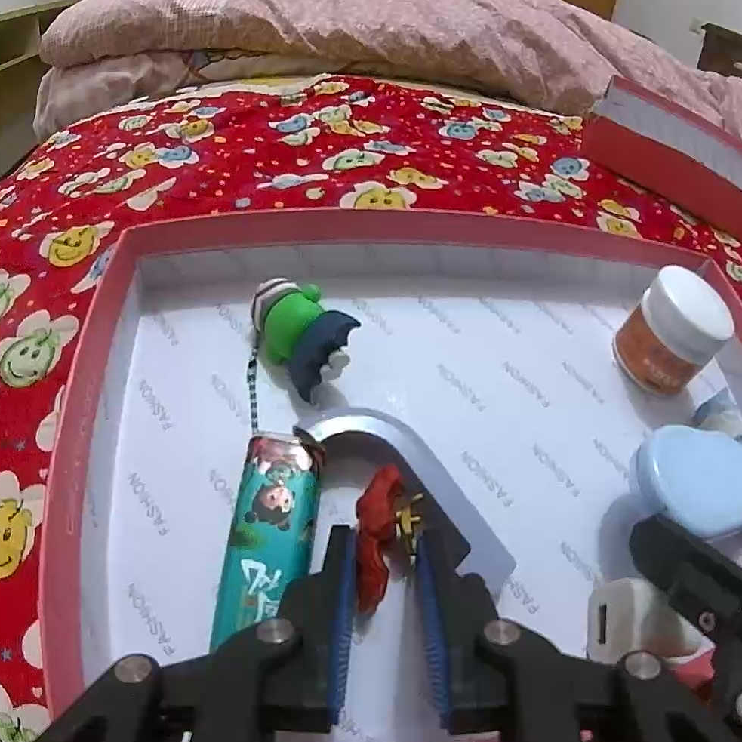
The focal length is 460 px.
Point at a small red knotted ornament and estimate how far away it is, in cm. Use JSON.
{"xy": [377, 505], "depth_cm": 12.2}
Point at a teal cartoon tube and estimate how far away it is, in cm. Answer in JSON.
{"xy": [268, 535], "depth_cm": 11.8}
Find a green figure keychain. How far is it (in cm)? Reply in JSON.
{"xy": [294, 331], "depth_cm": 14.4}
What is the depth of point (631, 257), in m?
0.190
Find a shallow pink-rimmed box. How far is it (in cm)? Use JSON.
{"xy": [98, 361], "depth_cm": 12.7}
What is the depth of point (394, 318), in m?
0.176
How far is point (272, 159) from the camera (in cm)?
25.0
